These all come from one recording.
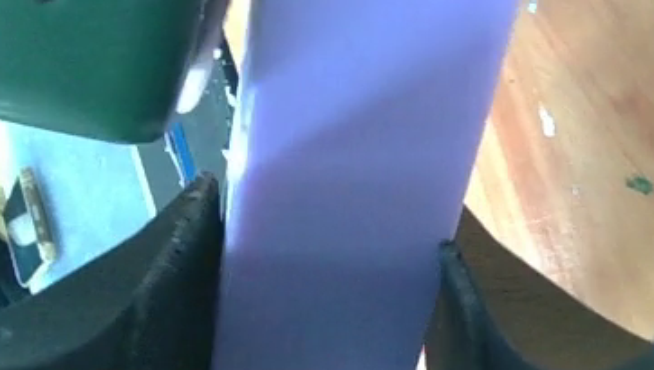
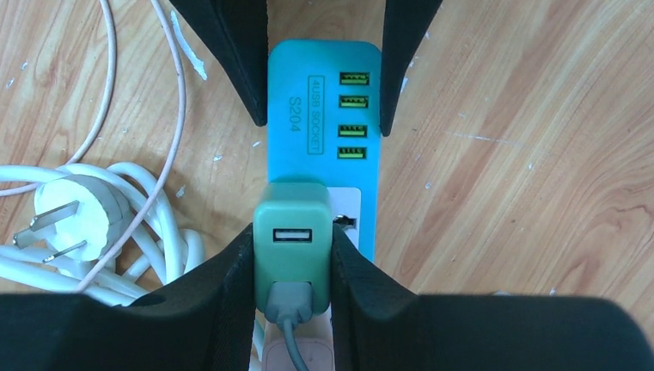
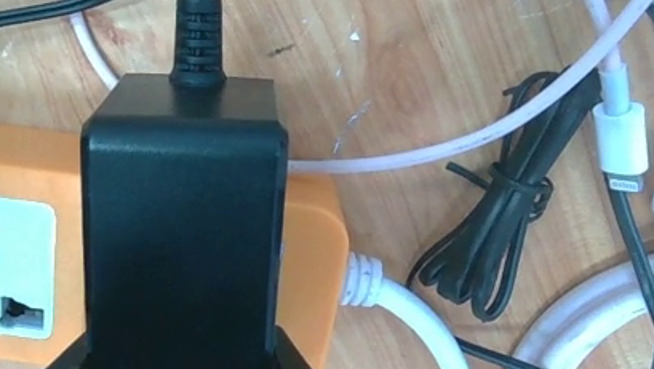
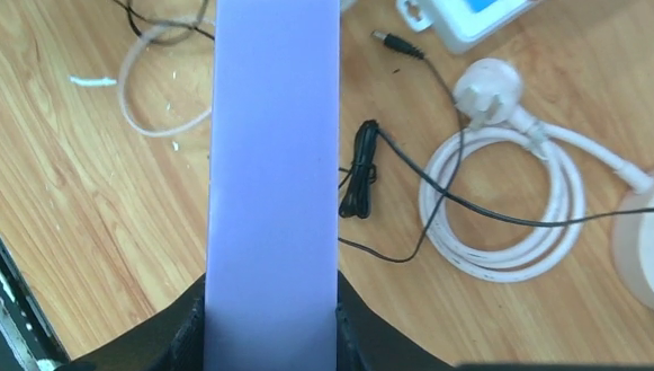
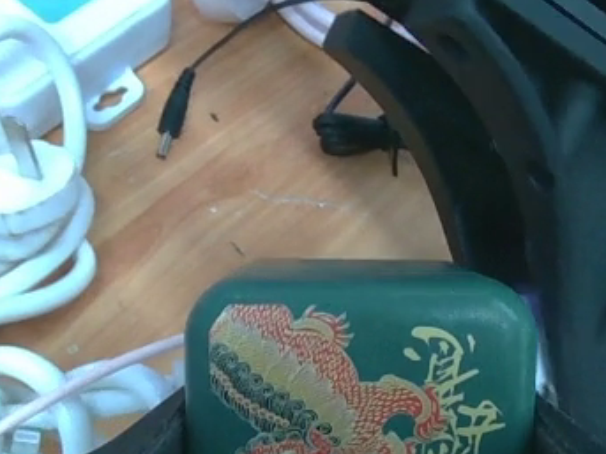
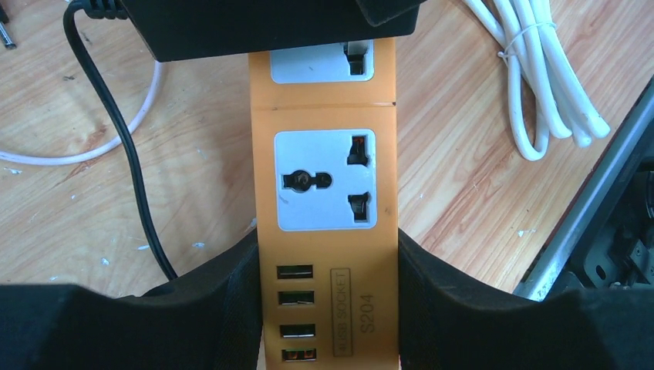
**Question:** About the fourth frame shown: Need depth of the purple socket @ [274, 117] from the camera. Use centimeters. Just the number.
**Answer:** 11.3

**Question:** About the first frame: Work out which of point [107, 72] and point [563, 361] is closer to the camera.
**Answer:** point [563, 361]

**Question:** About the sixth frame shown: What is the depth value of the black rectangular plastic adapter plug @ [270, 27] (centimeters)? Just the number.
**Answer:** 8.3

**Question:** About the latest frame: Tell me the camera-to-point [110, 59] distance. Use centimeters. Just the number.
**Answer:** 13.8

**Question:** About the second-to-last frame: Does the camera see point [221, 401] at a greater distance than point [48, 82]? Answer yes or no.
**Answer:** no

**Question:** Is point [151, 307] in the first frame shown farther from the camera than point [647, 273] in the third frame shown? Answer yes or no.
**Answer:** no

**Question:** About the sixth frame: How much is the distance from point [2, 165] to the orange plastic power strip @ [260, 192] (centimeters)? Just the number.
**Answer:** 9.9

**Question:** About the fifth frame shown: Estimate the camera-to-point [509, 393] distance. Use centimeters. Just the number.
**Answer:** 11.6

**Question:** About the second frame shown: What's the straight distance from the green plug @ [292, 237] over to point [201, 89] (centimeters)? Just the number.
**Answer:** 10.1

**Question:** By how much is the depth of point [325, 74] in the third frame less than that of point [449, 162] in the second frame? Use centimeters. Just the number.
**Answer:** 3.0

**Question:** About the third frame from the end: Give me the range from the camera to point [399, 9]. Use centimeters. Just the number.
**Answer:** 31.5

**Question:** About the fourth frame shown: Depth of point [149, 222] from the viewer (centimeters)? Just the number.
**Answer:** 31.5

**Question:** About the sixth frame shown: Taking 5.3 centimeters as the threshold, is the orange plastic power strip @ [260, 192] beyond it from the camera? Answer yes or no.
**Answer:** yes

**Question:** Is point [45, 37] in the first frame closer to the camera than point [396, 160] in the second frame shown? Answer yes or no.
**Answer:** yes

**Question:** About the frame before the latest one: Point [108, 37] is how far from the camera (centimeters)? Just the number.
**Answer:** 27.3

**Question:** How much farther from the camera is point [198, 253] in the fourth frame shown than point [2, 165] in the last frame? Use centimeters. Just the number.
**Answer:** 19.2

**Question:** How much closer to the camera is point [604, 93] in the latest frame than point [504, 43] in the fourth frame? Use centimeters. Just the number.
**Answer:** 6.3

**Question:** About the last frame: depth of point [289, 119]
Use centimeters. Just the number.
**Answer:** 10.9

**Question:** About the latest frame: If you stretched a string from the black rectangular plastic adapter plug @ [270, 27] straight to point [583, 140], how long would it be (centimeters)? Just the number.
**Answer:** 20.6

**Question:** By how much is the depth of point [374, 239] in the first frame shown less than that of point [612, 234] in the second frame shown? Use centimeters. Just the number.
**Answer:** 11.1

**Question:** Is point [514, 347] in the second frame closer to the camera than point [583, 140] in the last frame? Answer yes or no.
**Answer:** yes

